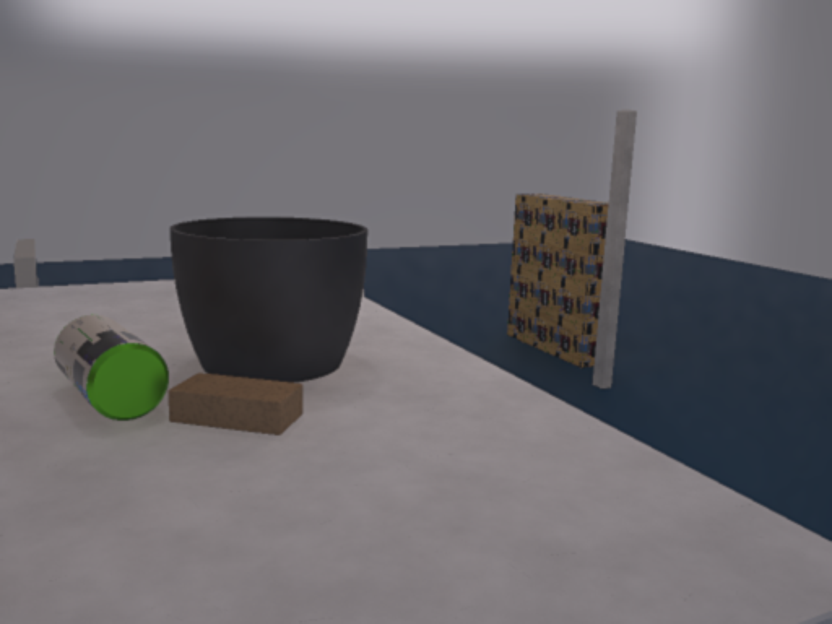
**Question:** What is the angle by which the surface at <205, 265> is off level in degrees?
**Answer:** 87

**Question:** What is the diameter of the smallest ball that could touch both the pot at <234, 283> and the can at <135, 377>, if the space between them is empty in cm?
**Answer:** 5.1

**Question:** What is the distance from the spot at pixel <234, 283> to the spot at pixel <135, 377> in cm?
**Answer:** 12.0

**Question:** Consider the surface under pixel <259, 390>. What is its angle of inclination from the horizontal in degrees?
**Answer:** 0

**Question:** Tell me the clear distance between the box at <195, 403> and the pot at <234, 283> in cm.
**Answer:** 4.8

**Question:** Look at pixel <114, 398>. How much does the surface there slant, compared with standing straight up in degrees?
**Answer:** 0

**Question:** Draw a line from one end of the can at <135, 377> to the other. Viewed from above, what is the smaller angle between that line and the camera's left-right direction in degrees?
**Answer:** 53

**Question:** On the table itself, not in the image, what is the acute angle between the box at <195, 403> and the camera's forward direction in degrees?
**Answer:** 77

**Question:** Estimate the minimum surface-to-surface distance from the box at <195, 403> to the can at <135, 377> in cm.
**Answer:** 1.0

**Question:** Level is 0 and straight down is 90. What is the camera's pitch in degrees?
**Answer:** 13

